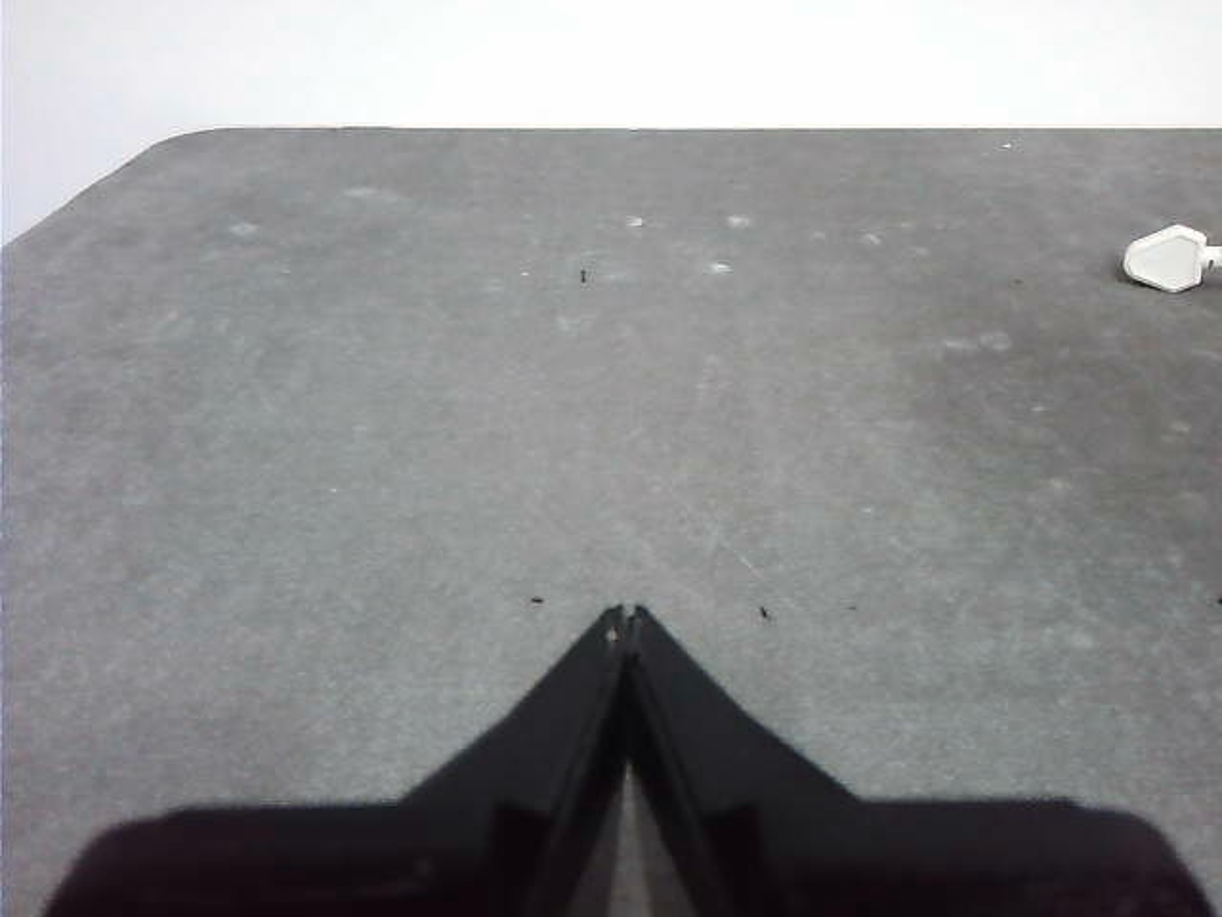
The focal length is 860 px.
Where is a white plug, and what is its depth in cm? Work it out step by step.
Position in the image: (1169, 258)
Edge pixels: (1161, 230), (1185, 288)
Apparent span = sqrt((1185 - 1161)**2 + (288 - 230)**2) = 63 px
True span ~ 3.3 cm
Depth = focal length * true span / apparent span = 860 * 3.3 / 63 = 45.0 cm
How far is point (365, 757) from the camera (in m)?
0.230
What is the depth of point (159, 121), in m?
0.683
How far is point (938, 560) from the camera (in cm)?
28.9
